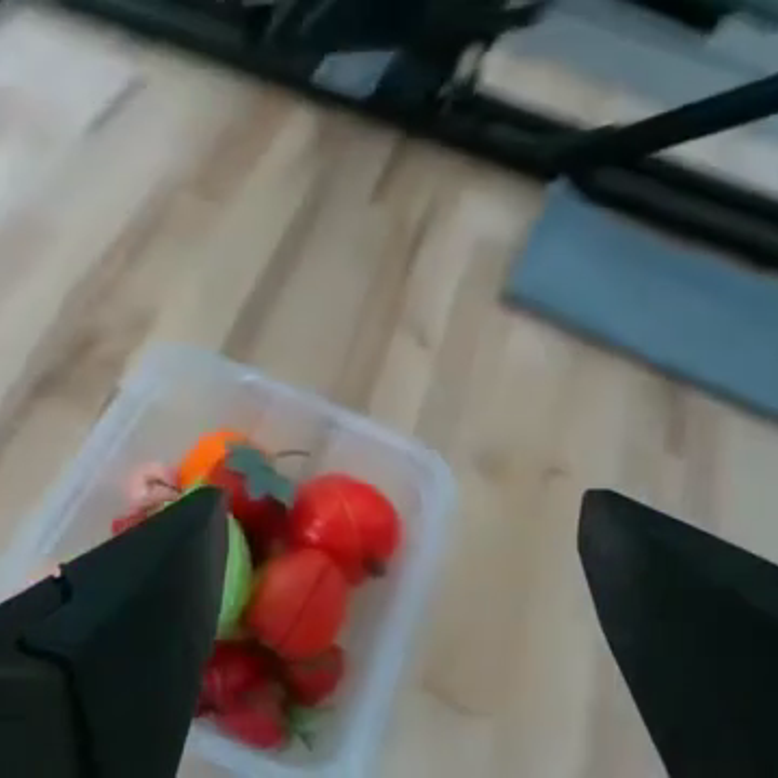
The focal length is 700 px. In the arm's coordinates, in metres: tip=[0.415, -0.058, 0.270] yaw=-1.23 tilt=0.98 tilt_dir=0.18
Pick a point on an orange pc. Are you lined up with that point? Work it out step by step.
Orange pc: pixel (204, 457)
Spot straight below the gripper: (244, 751)
Gap right in the image ≈ -0.033 m
Gap up in the image ≈ 0.135 m
Image right, in the arm's axes = (cos(yaw), sin(yaw)) = (cos(-1.23), sin(-1.23)) = (0.334, -0.942)
Image up, in the arm's axes = (-sin(yaw), cos(yaw)) = (0.942, 0.334)
Move = gap right × image right + gap up × image up = -0.033 × (0.334, -0.942) + 0.135 × (0.942, 0.334) = (0.116, 0.076) m
Goal = tip + move = (0.415, -0.058) + (0.116, 0.076) = (0.531, 0.018) m
Distance to move = √(0.116² + 0.076²) = 0.139 m
Lined up (within 0.02 m)? 0.139 ≥ 0.02, so no
